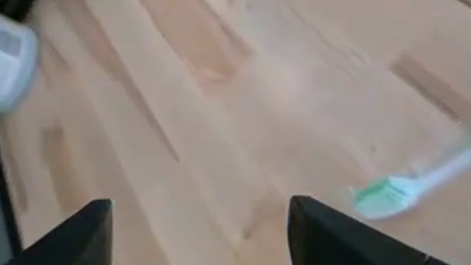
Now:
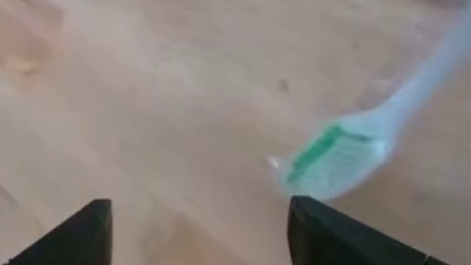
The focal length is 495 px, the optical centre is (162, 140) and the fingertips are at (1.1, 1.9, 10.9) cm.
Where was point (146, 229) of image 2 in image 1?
[259, 202]
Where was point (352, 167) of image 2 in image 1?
[390, 205]
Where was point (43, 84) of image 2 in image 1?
[221, 92]
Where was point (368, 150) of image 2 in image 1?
[401, 199]
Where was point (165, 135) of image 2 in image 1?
[290, 151]
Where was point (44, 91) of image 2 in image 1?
[219, 97]
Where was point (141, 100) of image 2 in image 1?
[282, 125]
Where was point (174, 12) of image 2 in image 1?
[322, 80]
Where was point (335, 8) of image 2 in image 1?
[415, 114]
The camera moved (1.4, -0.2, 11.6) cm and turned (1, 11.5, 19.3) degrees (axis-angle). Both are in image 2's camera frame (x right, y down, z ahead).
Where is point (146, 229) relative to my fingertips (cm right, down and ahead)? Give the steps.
Match in image 1: (259, 202)
Lens distortion: small
Without the rotation = (259, 202) rotated by (-1, -11.5, -19.3) degrees = (176, 191)
Shift in y = 191 - 229 = -38 px
Pixels from centre = 191 - 140 = 51 px
Depth = (focal length * move down - pixels from centre * move ahead) / shift = (495 * (-0.2) - 51 * 11.6) / (-38) = (-99 - 591.6) / (-38) = -690.6 / (-38) = 18.2 cm
Right of the camera = (x - centre x) * depth / focal length = (146 - 162) * 18.2 / 495 = -0.6 cm
Down from the camera = (y - centre y) * depth / focal length = (229 - 140) * 18.2 / 495 = 3.3 cm
Offset = (right, down, depth) - fingertips = (-0.6, 3.3, 18.2) - (1.1, 1.9, 10.9) = (-1.7, 1.4, 7.3) cm
Between the fingers? no
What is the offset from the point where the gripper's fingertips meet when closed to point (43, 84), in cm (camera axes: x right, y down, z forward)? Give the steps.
Match in image 1: (221, 92)
Lens distortion: small
Without the rotation = (221, 92) rotated by (-1, -11.5, -19.3) degrees = (105, 100)
Shift in x = 105 - 43 = 62 px
Pixels from centre = 105 - 162 = -57 px
Depth = (focal length * move right - pixels from centre * move ahead) / shift = (495 * 1.4 - (-57) * 11.6) / 62 = (693 - (-661.2)) / 62 = 1354.2 / 62 = 21.8 cm
Right of the camera = (x - centre x) * depth / focal length = (43 - 162) * 21.8 / 495 = -5.2 cm
Down from the camera = (y - centre y) * depth / focal length = (84 - 140) * 21.8 / 495 = -2.5 cm
Offset = (right, down, depth) - fingertips = (-5.2, -2.5, 21.8) - (1.1, 1.9, 10.9) = (-6.3, -4.4, 10.9) cm
Between the fingers? no
